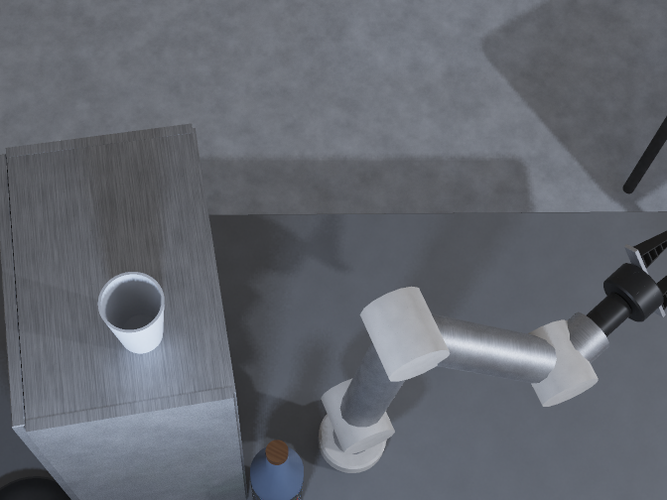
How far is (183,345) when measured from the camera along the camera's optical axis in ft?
3.966

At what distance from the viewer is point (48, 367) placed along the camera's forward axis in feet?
3.908

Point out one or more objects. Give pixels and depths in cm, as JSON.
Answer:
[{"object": "bottle", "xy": [277, 473], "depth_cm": 147.9}, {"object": "cup", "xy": [133, 311], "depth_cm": 120.6}]

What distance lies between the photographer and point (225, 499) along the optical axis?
1.646 m

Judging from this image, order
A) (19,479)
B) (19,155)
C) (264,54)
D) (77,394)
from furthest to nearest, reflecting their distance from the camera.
1. (264,54)
2. (19,479)
3. (19,155)
4. (77,394)

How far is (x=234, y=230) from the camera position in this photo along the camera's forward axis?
1.892m

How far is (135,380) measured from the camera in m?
1.190

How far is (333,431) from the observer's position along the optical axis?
1716 mm

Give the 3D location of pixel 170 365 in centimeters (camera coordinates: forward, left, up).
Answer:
(119.9, 18.0, -12.7)

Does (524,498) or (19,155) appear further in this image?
(524,498)

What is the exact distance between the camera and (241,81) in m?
2.754

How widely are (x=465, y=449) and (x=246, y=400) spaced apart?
36.2cm

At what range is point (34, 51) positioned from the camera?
276.3 centimetres

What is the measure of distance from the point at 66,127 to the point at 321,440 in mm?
1302

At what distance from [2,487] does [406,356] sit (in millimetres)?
725

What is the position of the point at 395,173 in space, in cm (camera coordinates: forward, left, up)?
(266.6, -15.2, 18.9)

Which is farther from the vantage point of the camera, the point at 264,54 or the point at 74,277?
the point at 264,54

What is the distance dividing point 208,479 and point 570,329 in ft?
1.759
